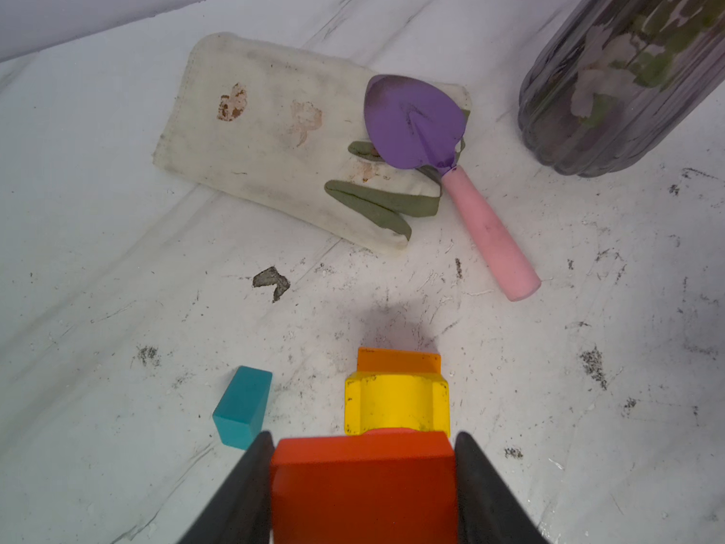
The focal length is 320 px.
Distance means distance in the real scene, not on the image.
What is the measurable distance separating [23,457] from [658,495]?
498mm

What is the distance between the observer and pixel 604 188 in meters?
0.252

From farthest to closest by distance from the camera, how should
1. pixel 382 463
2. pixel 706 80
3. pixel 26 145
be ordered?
pixel 26 145
pixel 706 80
pixel 382 463

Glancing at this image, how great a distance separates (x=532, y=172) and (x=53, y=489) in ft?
1.527

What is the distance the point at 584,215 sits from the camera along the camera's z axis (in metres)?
0.252

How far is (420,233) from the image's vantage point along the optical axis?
0.871ft

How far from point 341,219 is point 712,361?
0.940ft

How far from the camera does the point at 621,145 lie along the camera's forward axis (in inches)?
8.22

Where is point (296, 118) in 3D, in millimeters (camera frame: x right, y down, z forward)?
(-57, -123, 278)

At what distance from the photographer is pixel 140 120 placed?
310 millimetres

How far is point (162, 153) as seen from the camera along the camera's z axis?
0.292m

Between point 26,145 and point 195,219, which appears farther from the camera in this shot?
point 26,145

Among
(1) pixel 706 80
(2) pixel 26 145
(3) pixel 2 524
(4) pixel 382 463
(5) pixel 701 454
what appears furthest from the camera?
(2) pixel 26 145

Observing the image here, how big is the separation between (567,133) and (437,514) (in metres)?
0.231

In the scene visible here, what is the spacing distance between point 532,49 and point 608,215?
0.146 meters

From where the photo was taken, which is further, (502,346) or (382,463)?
(502,346)

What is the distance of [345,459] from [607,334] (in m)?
0.246

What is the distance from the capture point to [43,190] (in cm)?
31.4

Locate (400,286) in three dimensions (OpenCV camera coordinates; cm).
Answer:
(3.1, 1.1, 26.2)

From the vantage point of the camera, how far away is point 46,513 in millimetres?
274

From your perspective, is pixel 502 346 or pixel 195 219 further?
pixel 195 219

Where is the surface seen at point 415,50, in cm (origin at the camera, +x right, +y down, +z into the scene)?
(4.7, -18.3, 28.5)

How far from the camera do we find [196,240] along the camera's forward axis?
11.34 inches
